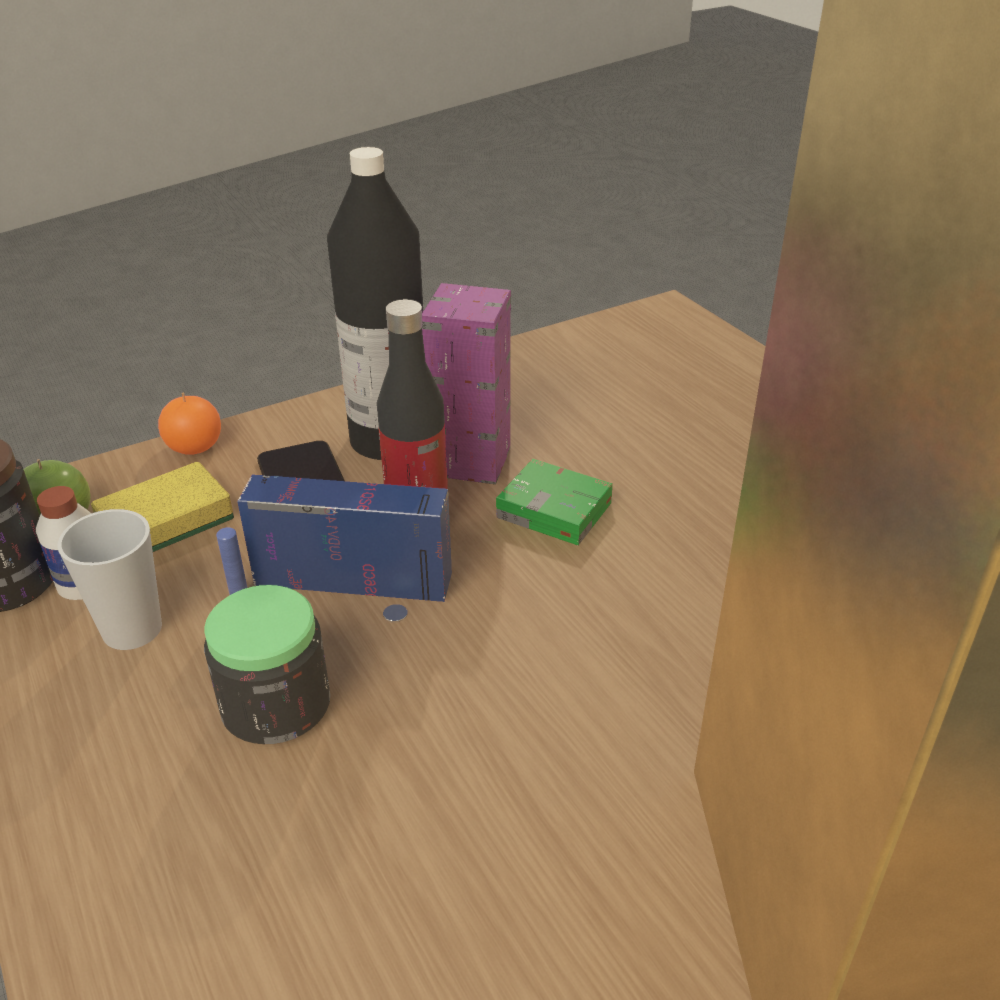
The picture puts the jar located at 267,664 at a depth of seventy-five centimetres.
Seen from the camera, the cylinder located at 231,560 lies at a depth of eighty-nine centimetres.
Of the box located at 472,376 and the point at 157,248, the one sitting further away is the point at 157,248.
